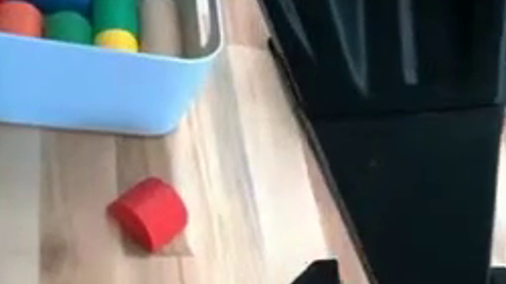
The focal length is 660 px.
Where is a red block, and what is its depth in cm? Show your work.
Location: (148, 211)
Opposite edges: (130, 189), (173, 238)
Size in pixels = √((173 - 130)² + (238 - 189)²) = 65 px
Real size ≈ 3.7 cm
Distance = focal length · real size / size in pixels = 660 · 3.7 / 65 = 37.6 cm
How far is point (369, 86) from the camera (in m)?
0.100
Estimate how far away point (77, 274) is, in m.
0.358
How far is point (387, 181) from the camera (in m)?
0.097
